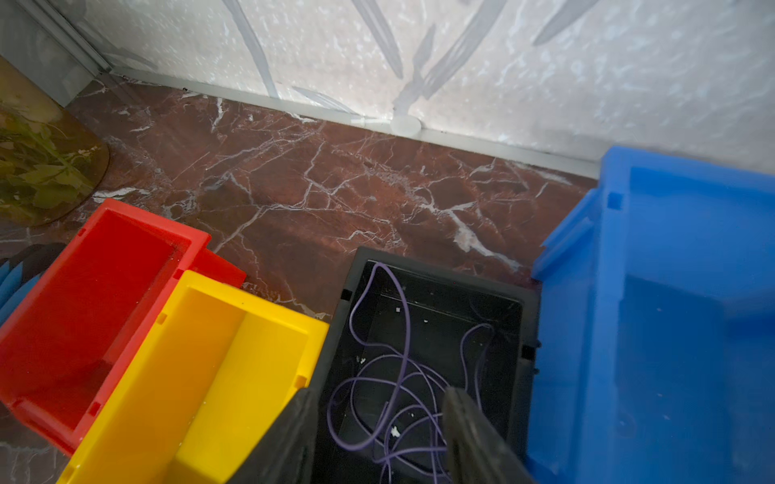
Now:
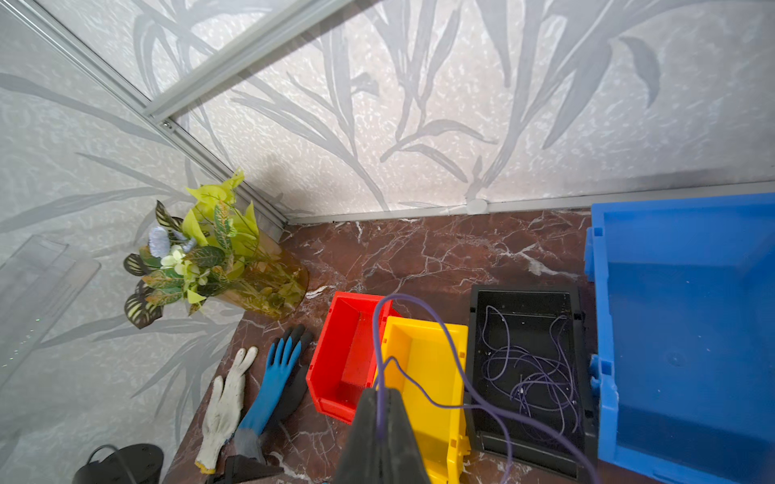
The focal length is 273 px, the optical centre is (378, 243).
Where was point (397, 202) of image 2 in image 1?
[291, 86]
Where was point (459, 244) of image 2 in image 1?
[365, 175]
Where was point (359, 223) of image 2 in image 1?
[222, 101]
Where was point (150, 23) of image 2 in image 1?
out of view
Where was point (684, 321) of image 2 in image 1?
[644, 366]
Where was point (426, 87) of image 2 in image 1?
out of view
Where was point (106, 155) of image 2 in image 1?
out of view
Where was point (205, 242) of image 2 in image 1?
out of view
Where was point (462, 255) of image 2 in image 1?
[365, 194]
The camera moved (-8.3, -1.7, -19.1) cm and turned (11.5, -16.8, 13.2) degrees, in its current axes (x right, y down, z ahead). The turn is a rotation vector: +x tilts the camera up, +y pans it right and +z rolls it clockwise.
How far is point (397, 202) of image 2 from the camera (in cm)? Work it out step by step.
Match in image 1: (291, 86)
Lens distortion: small, but non-square pixels can throw off triangulation
Estimated depth ≈ 63.8 cm
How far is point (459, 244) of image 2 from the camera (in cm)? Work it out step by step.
Match in image 1: (365, 175)
Lens distortion: small
With the camera's turn undone = (365, 175) rotated by (-11.5, 16.8, -13.2) degrees = (436, 226)
Shift in x = 436 - 459 = -23 px
Pixels from centre = 436 - 378 = 58 px
Depth = (focal length × move right - pixels from centre × move ahead) / shift = (273 × (-8.3) - 58 × (-19.1)) / (-23) = (-2265.9 - (-1107.8)) / (-23) = -1158.1 / (-23) = 50.4 cm
